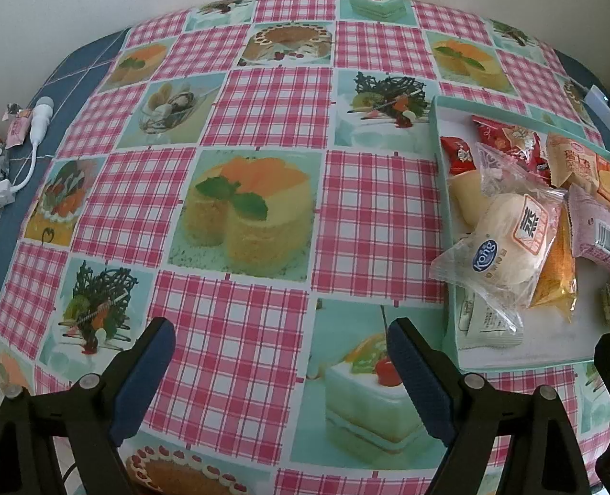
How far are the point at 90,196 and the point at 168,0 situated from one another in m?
0.457

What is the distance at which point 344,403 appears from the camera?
0.172m

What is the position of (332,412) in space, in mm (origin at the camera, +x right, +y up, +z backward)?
(20, -107, -170)

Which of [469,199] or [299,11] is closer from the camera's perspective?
[469,199]

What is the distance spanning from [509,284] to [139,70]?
0.507 meters

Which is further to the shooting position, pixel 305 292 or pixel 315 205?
pixel 315 205

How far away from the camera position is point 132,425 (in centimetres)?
6.2

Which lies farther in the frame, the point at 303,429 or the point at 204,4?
the point at 204,4

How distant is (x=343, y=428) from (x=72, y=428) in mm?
162

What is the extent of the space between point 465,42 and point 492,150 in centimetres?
28.7

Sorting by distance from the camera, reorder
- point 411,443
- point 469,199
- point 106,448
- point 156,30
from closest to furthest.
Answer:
1. point 106,448
2. point 411,443
3. point 469,199
4. point 156,30

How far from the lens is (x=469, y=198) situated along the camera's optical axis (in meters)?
0.188

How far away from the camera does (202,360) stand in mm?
189

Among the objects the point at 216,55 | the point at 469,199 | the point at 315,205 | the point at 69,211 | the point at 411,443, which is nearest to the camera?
the point at 411,443

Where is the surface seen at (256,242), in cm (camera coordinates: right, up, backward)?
(-3.7, 0.4, -22.1)

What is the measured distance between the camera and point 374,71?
282 mm

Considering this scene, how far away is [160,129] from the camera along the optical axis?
27.7cm

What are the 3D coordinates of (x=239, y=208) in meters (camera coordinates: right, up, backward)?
(-0.052, 0.032, -0.232)

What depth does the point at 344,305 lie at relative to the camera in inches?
7.84

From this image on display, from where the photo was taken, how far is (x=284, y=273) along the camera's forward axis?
0.211 metres

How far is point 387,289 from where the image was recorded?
201 millimetres

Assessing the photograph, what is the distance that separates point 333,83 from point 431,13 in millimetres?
255

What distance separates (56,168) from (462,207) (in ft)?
1.530
